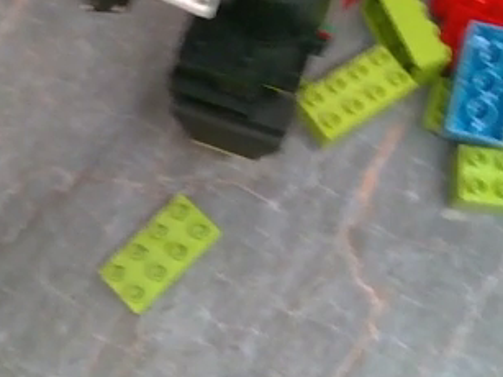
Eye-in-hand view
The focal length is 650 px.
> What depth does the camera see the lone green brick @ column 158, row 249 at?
353 mm or so.
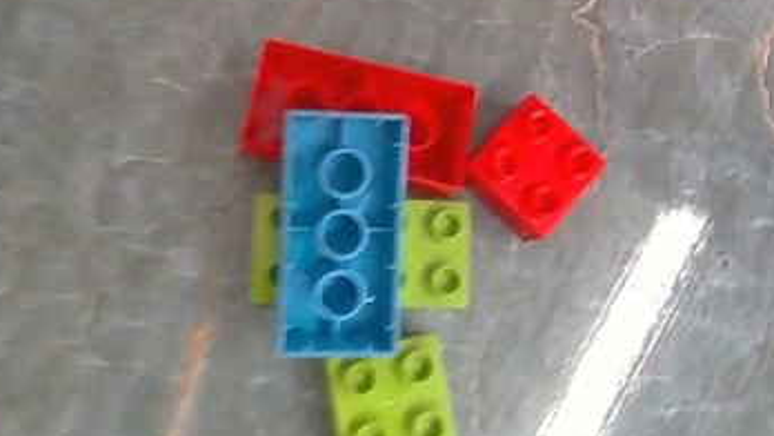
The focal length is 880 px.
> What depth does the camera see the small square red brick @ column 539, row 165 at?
261 mm or so.
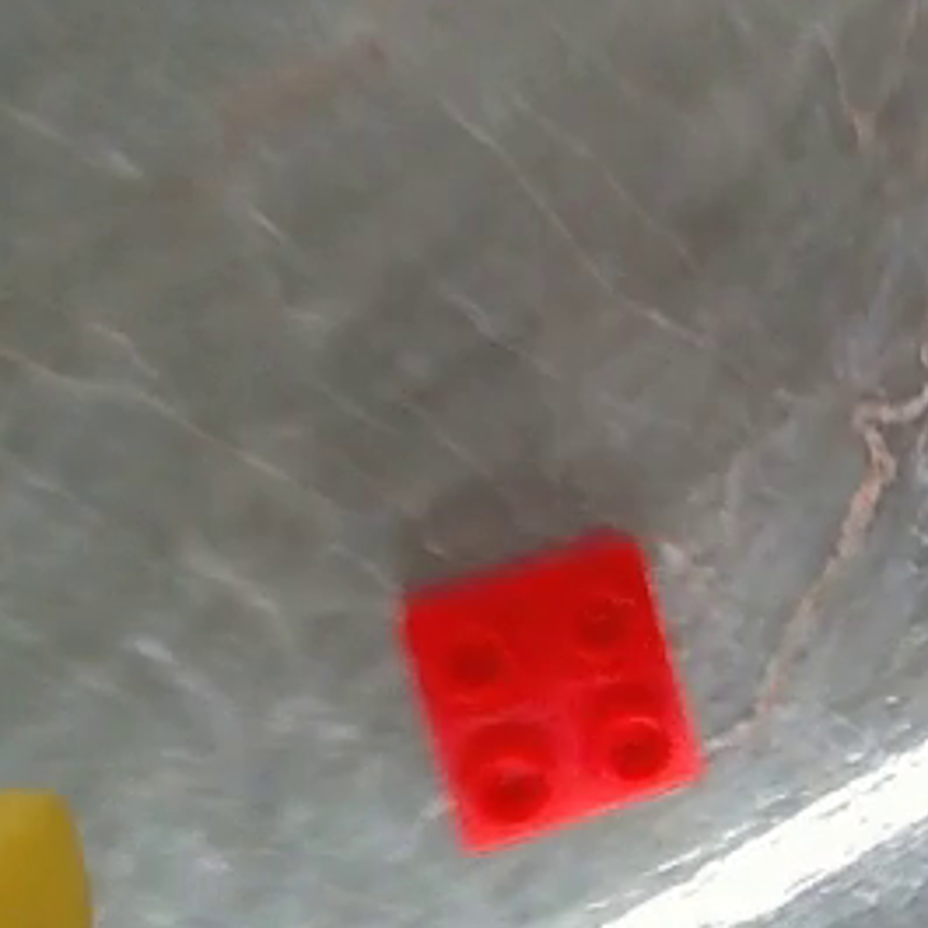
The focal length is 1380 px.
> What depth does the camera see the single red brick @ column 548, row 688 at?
171 mm or so.
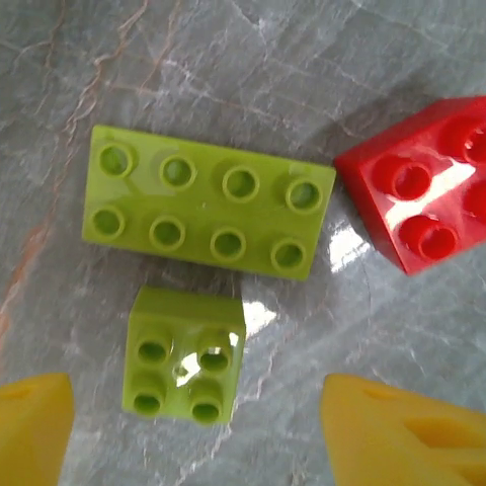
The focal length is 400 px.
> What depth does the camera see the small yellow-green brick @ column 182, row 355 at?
107 mm or so.
